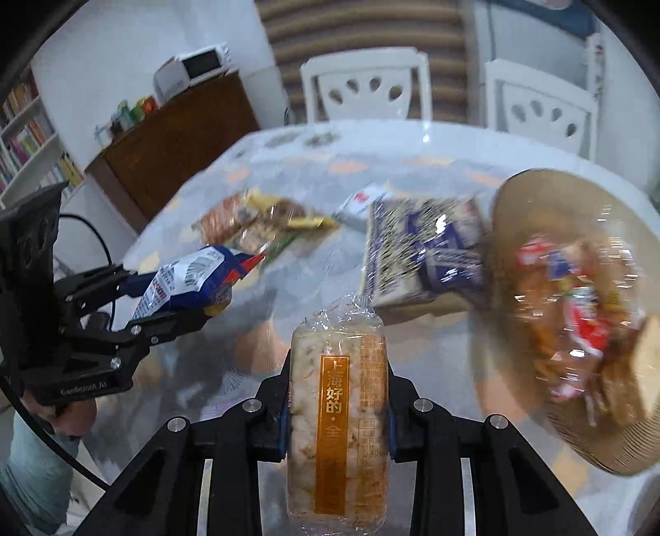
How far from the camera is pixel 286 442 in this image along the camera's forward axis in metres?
0.068

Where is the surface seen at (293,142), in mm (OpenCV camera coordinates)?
(-80, -314, 463)

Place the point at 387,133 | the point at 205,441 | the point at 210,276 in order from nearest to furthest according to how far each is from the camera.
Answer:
1. the point at 205,441
2. the point at 210,276
3. the point at 387,133

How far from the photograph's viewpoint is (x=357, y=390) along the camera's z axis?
0.079 m

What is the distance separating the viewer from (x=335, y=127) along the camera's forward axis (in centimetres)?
47.3

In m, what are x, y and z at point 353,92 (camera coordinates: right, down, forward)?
(0.059, -0.564, 0.555)

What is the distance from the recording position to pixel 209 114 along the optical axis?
1112 millimetres

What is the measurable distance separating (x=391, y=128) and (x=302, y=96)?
4.959 feet

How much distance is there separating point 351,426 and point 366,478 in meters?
0.019

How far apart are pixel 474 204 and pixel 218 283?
213 millimetres

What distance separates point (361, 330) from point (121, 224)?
1697mm

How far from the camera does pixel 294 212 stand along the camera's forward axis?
22.9cm

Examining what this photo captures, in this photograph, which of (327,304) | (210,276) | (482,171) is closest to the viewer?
(210,276)

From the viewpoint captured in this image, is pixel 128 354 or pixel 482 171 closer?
pixel 128 354

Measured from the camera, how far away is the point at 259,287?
0.234 m

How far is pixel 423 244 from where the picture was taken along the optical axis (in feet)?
0.549

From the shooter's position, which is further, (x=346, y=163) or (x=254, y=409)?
(x=346, y=163)

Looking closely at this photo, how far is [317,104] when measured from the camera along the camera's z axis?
60.9cm

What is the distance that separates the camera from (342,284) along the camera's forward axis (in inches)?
8.52

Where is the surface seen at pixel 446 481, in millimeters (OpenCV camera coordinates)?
(27, 45, 44)

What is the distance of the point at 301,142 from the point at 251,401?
0.508 meters

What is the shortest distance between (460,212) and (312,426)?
0.605 feet

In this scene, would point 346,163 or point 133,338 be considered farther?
point 346,163
